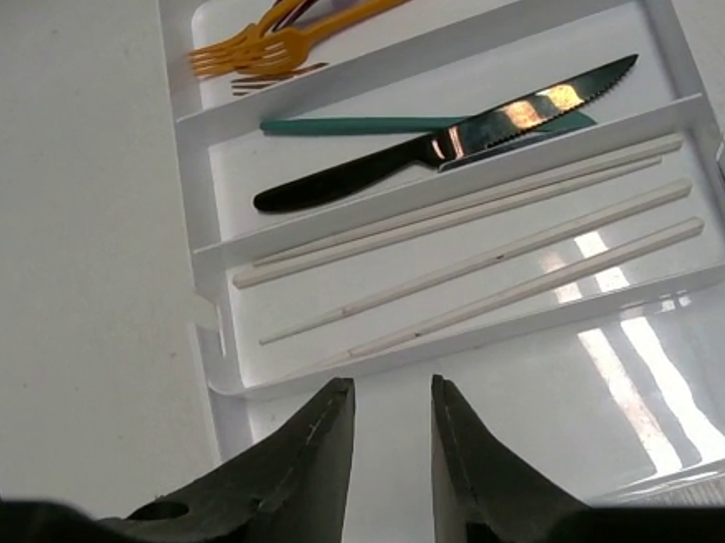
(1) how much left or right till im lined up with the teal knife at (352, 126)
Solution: left by 3.2 centimetres
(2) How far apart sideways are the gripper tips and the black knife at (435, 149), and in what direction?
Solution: right by 1.4 centimetres
